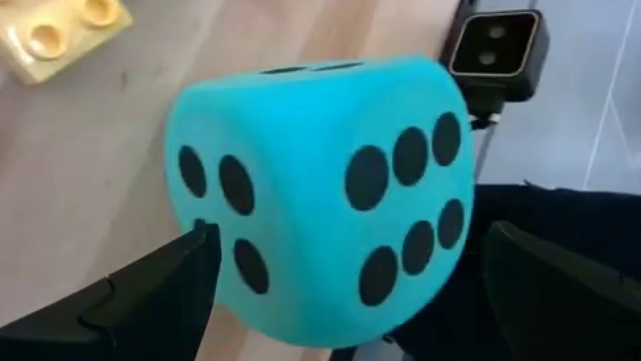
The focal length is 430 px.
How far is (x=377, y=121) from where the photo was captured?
0.362 feet

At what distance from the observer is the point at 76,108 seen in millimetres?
131

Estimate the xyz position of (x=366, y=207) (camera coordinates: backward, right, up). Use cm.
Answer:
(-11.0, 1.2, -0.7)

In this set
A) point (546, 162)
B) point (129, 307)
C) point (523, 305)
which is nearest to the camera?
point (129, 307)

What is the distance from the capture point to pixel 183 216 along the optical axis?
0.15 m

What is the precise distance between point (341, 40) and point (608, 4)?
3790 mm

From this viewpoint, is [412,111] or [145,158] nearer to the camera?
[412,111]

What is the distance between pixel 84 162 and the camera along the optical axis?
0.14 metres

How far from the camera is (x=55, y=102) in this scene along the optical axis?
0.417ft

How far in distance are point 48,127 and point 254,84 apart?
0.218ft

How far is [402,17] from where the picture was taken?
0.776 feet

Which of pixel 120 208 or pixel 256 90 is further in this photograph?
pixel 120 208

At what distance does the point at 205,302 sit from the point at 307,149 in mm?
42

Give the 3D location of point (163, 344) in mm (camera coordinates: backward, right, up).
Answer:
(-76, -28, -29)

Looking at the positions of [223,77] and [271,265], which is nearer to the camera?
[271,265]

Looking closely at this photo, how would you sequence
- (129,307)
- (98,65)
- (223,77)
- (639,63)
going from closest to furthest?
(129,307)
(98,65)
(223,77)
(639,63)

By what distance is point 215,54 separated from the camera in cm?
16.1

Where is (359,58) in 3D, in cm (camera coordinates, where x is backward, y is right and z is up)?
(-21.7, 2.0, 6.3)

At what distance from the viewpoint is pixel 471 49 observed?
0.25m

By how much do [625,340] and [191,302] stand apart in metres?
0.07

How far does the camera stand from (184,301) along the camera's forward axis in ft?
0.28

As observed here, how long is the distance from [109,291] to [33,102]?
0.09 metres

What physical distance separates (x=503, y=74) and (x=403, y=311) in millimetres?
161
